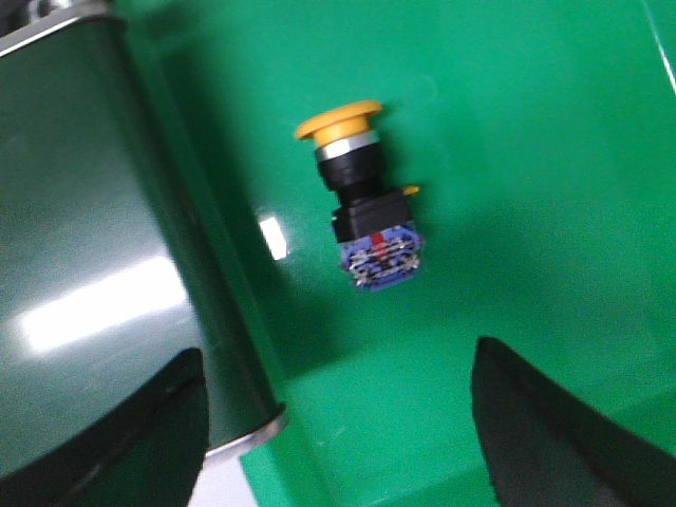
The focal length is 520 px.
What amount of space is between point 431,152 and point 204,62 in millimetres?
113

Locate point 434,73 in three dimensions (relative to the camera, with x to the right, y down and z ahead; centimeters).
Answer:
(4.7, -7.8, 24.3)

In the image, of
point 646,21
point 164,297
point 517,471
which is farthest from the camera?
point 646,21

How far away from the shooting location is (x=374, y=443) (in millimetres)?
250

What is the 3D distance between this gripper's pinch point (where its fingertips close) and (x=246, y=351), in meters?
0.081

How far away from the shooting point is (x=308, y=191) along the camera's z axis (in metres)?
0.246

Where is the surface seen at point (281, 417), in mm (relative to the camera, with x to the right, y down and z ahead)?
(-19, 64, 190)

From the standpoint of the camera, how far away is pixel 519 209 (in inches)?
9.59

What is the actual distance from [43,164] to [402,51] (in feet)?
0.521

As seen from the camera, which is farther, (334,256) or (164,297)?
(334,256)

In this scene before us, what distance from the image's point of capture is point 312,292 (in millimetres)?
247

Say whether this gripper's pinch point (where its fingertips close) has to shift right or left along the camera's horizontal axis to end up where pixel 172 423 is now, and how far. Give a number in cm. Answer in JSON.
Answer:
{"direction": "left", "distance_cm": 3.1}

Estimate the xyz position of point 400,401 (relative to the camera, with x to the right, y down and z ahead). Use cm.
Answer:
(3.2, 7.7, 24.9)

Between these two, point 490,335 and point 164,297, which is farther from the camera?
point 490,335

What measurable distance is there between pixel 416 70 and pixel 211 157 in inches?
4.09

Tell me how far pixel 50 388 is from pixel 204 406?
4.19 inches

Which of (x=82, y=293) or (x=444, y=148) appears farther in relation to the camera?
(x=444, y=148)

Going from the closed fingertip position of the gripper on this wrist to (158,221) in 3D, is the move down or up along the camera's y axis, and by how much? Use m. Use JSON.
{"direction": "up", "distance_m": 0.039}

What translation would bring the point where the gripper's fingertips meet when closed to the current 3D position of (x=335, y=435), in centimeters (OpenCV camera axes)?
(-0.3, 6.1, 13.3)

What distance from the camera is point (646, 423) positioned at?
239 mm

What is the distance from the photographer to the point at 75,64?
0.180 metres

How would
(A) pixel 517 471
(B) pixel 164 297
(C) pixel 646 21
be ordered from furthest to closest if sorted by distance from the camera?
1. (C) pixel 646 21
2. (B) pixel 164 297
3. (A) pixel 517 471

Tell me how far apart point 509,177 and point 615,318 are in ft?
0.270

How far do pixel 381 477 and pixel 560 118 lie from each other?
18.8cm

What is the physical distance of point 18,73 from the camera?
180mm

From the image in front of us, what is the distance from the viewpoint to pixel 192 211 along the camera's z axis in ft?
0.624

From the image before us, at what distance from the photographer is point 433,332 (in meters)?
0.247
